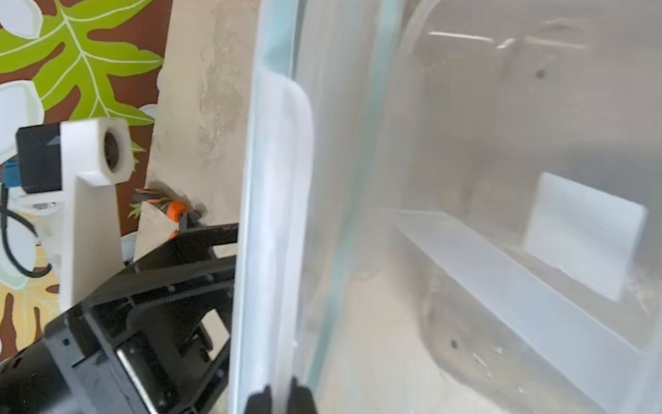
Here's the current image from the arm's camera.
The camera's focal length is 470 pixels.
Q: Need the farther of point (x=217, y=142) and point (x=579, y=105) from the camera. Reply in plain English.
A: Of the two, point (x=217, y=142) and point (x=579, y=105), the farther is point (x=217, y=142).
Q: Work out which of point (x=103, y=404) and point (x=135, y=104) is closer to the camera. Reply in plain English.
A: Measured from the camera, the closer of point (x=103, y=404) and point (x=135, y=104) is point (x=103, y=404).
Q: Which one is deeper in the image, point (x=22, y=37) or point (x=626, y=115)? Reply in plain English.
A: Of the two, point (x=626, y=115) and point (x=22, y=37), the farther is point (x=22, y=37).
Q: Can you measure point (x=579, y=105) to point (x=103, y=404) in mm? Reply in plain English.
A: The vector from point (x=579, y=105) to point (x=103, y=404) has a length of 231 mm.
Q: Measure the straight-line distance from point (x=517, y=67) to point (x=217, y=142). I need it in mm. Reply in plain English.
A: In the real scene, point (x=517, y=67) and point (x=217, y=142) are separated by 291 mm, point to point.
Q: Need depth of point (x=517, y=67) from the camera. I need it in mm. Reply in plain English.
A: In camera coordinates, point (x=517, y=67) has a depth of 235 mm.
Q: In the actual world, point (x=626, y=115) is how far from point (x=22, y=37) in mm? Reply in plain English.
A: In the real scene, point (x=626, y=115) and point (x=22, y=37) are separated by 545 mm, point to point.
